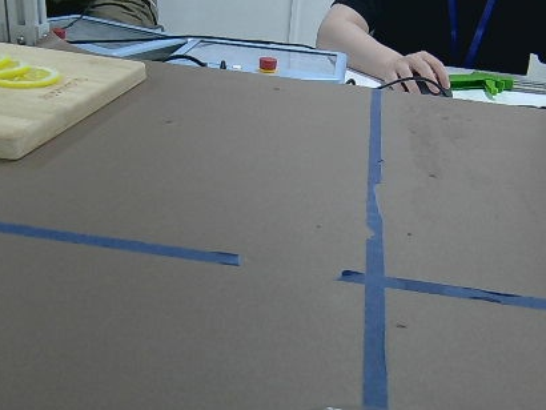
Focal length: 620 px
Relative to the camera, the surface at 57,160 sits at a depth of 42.4 cm.
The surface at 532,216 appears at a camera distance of 40.6 cm.
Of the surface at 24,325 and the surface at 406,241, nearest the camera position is the surface at 24,325.
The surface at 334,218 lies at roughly 37.7 cm from the camera.
